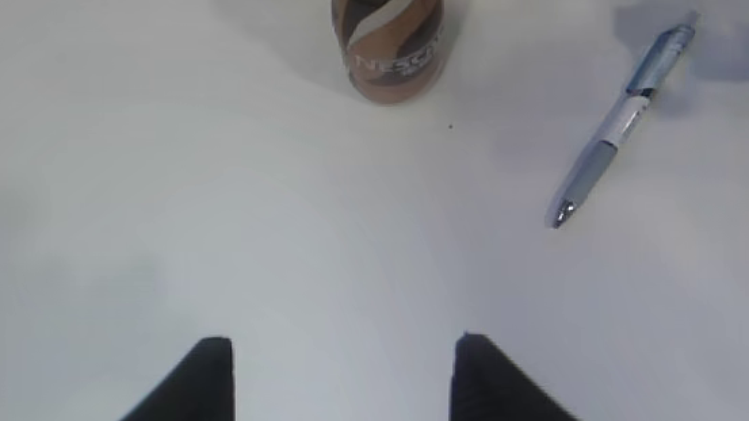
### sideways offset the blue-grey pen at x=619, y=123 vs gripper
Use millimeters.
My estimate is 158 mm to the right.

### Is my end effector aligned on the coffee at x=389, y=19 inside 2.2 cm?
No

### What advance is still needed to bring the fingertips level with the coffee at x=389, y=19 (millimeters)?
220 mm.

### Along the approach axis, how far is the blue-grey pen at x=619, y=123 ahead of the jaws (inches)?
10 in in the pointing direction.

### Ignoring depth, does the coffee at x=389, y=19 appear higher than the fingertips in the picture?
Yes.

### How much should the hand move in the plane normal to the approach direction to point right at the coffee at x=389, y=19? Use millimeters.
Go 24 mm to the right and 43 mm up.

